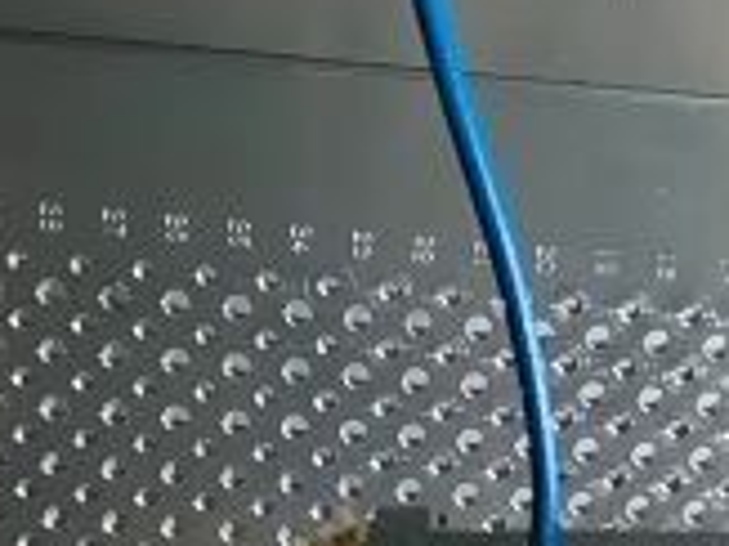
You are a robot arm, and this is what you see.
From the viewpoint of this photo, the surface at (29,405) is 0.472 metres away.
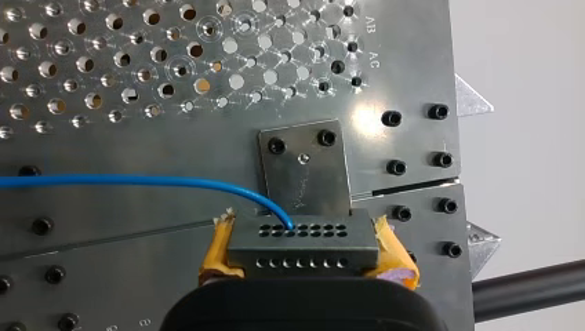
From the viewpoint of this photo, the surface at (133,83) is 0.233 metres away.
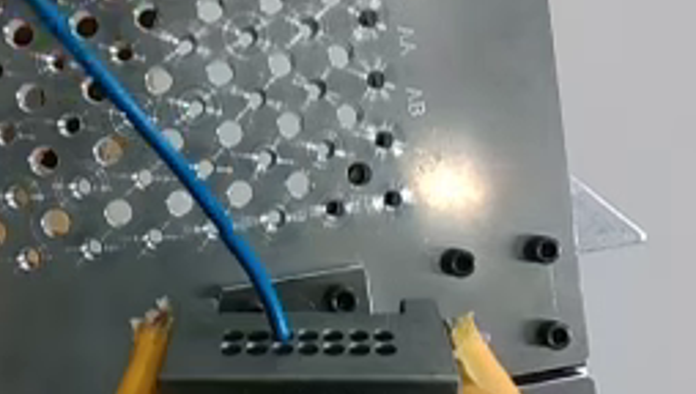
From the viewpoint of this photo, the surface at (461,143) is 0.282 metres away.
